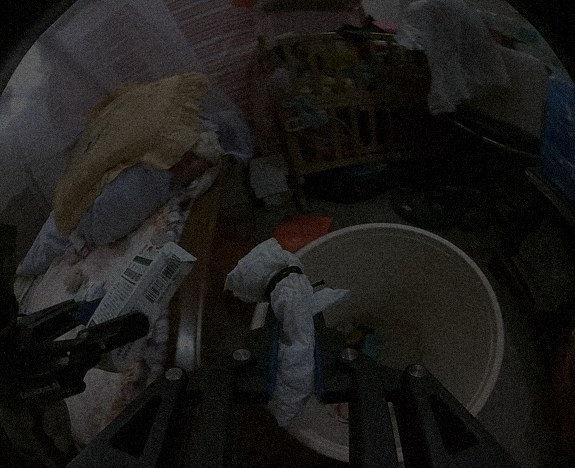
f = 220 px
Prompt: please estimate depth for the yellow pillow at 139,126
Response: Around 35.3 cm.

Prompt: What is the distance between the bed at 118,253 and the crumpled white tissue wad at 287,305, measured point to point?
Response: Around 53.7 cm.

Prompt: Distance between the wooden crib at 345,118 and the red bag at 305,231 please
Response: Around 51.7 cm.

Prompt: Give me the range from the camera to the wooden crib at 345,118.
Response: Around 79.0 cm.

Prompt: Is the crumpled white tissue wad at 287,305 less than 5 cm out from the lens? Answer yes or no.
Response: No.

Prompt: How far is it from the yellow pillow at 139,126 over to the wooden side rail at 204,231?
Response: Around 31.3 cm.

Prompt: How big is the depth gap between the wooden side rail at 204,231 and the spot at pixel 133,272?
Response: Around 23.5 cm.

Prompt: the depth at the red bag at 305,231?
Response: Around 82.8 cm.

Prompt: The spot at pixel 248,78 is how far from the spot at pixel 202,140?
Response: Around 107.9 cm.

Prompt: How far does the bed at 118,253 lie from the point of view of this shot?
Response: Around 42.7 cm.

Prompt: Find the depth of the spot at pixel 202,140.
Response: Around 44.8 cm.

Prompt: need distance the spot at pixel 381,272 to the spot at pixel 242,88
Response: Around 145.8 cm.

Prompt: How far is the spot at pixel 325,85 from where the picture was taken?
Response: Around 68.4 cm.

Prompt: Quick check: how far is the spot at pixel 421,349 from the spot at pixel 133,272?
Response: Around 43.6 cm.

